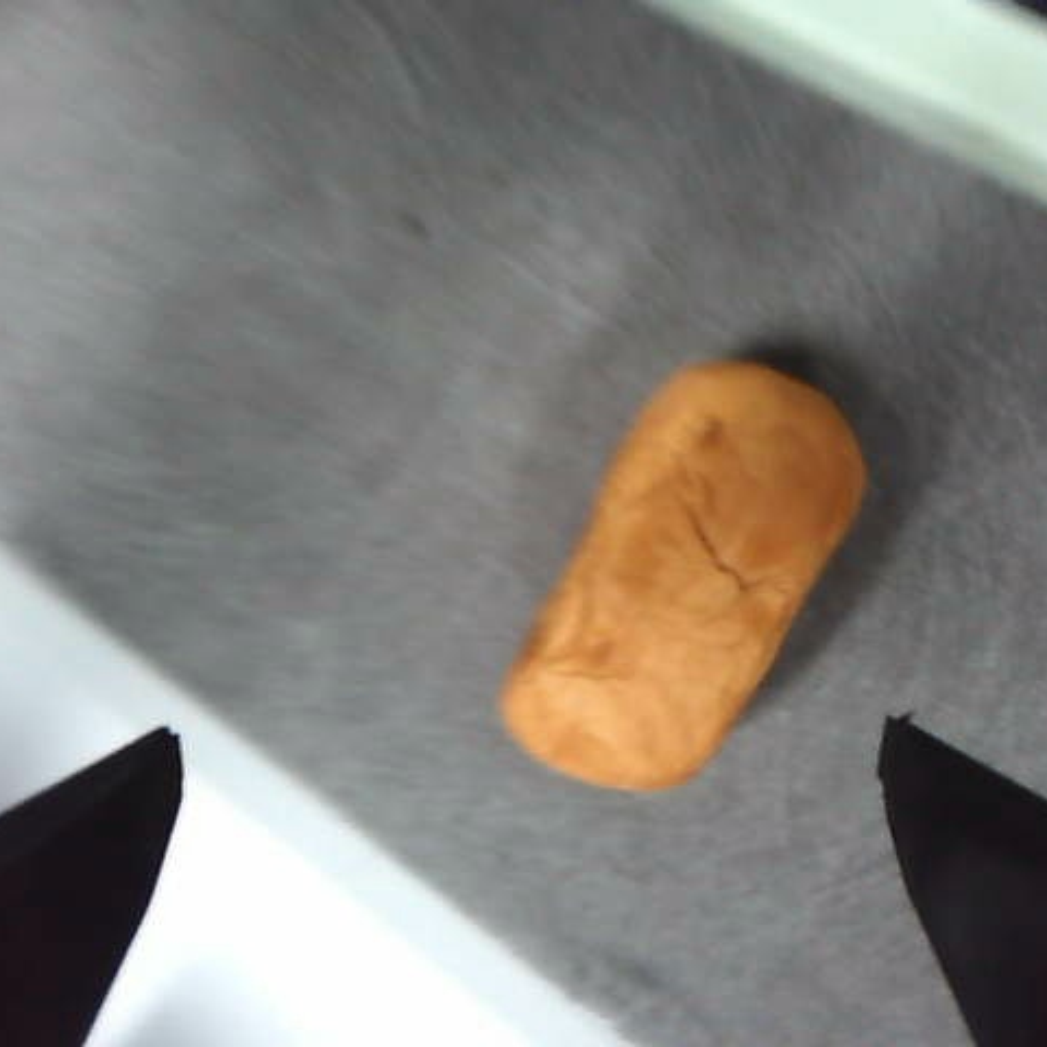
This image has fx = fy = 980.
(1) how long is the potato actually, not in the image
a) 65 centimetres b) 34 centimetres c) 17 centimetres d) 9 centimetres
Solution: d)
